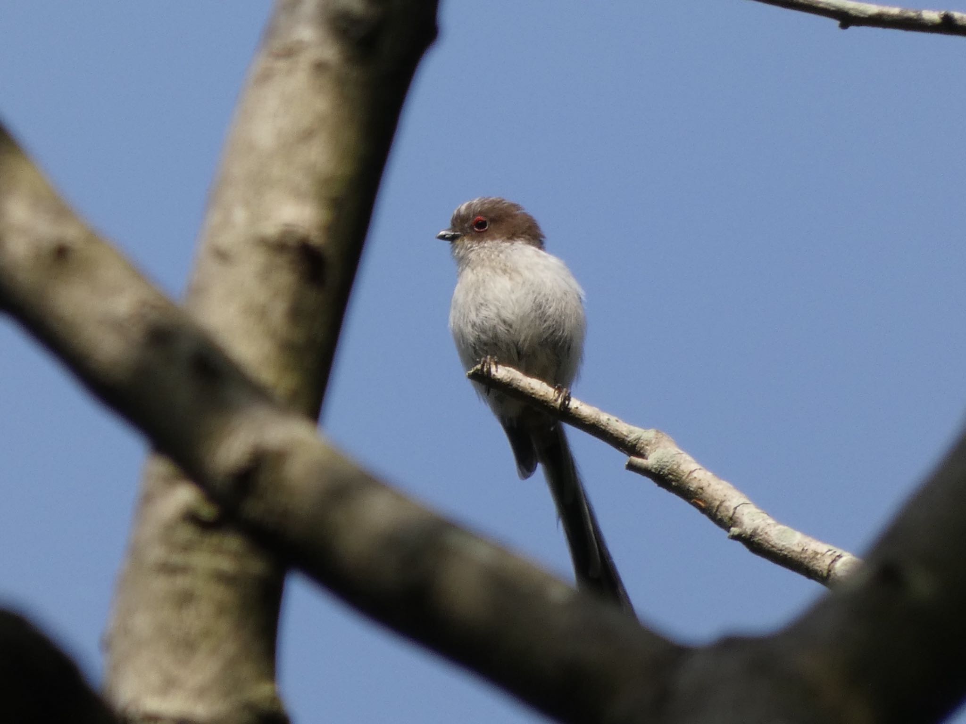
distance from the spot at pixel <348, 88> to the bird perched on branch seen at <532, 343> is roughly 26.9 cm
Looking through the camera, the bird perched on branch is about 50.7 cm away.
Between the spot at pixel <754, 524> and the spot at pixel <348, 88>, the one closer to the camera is the spot at pixel <348, 88>.
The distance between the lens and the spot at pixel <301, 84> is 24.3 cm.
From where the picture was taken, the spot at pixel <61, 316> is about 22.5 cm away.
